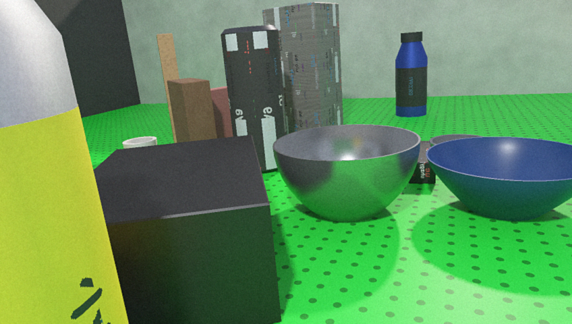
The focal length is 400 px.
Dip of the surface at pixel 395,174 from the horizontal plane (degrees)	78
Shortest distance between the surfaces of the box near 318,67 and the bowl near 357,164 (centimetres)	13
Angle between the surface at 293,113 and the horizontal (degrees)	90
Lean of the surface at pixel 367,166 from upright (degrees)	3
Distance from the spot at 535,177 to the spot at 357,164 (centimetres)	15
